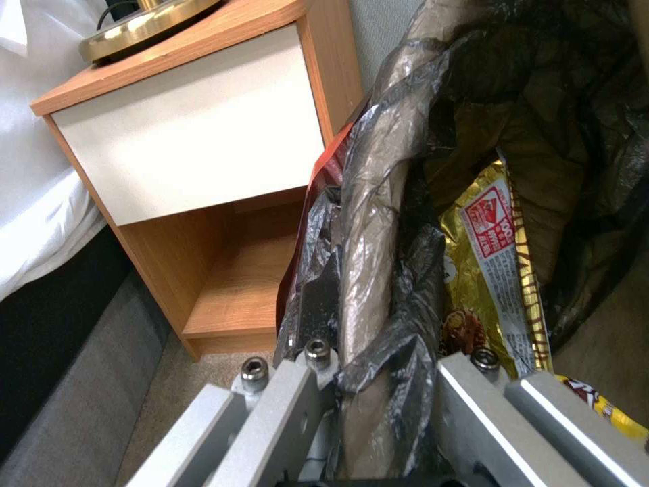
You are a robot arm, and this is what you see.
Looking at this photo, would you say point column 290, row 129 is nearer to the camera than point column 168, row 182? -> yes
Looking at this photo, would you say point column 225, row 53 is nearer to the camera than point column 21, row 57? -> yes
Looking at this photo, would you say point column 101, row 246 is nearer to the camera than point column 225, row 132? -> no
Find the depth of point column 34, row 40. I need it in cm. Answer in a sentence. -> The camera sees point column 34, row 40 at a depth of 39.2 centimetres.
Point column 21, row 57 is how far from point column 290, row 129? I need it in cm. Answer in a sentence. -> Going straight from point column 290, row 129 to point column 21, row 57 covers 31.2 centimetres.
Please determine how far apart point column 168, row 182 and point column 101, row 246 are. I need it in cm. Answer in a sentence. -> A string stretched from point column 168, row 182 to point column 101, row 246 would measure 19.6 centimetres.
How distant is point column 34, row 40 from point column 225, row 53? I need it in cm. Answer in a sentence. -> The Euclidean distance from point column 225, row 53 to point column 34, row 40 measures 25.3 centimetres.
